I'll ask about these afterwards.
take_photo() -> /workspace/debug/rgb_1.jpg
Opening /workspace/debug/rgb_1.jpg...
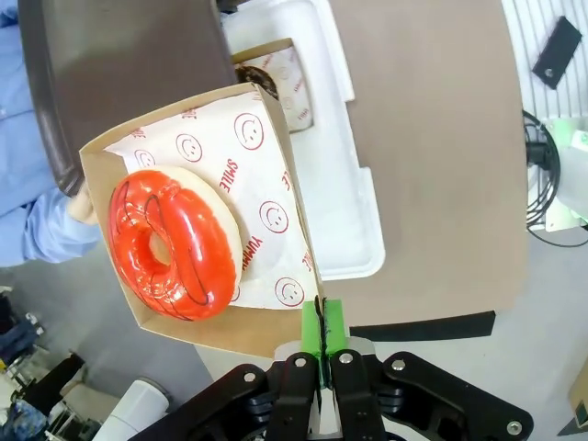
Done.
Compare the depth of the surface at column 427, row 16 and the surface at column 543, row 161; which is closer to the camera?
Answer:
the surface at column 427, row 16
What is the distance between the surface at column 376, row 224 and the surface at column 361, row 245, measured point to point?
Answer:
1.7 inches
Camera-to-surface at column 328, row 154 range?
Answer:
18.5 inches
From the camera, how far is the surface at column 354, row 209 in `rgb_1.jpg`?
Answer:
19.5 inches
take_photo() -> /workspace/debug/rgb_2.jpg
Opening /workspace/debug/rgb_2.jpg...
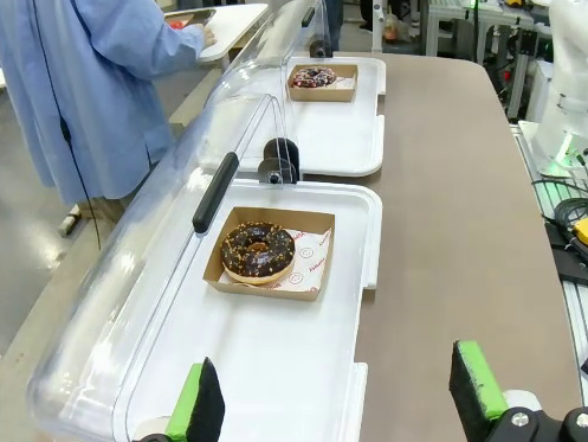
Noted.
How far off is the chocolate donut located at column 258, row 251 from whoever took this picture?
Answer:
21.3 inches
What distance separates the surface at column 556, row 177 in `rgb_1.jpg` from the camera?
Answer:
19.7 inches
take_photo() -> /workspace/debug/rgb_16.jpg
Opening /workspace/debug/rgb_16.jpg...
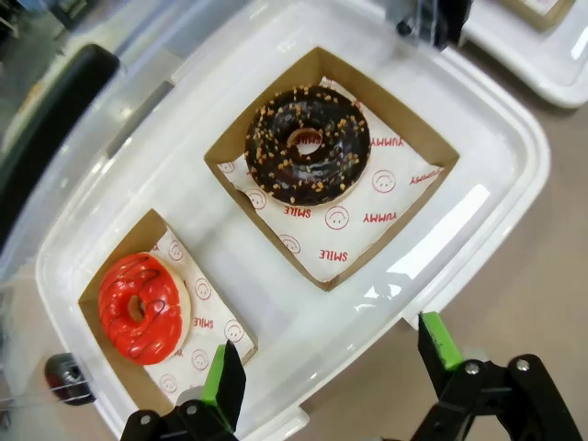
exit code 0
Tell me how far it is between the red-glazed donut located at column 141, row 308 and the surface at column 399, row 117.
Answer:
10.1 inches
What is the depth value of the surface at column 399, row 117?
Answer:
9.3 inches
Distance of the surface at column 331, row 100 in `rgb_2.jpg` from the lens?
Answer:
33.7 inches
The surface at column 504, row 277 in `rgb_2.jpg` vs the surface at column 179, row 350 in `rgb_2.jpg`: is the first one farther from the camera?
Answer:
yes
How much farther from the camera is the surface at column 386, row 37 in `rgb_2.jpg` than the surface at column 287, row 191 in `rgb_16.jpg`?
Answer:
97.6 inches
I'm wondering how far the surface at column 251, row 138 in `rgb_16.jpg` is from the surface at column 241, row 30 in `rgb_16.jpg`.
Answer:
5.5 inches
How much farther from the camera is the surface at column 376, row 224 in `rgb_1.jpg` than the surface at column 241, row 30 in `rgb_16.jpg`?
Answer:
8.0 inches
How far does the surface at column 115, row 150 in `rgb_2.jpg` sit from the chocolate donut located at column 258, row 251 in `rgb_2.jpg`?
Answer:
16.3 inches
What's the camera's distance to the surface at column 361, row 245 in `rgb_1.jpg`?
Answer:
20.3 inches
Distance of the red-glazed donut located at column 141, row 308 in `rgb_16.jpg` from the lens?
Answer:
10.0 inches
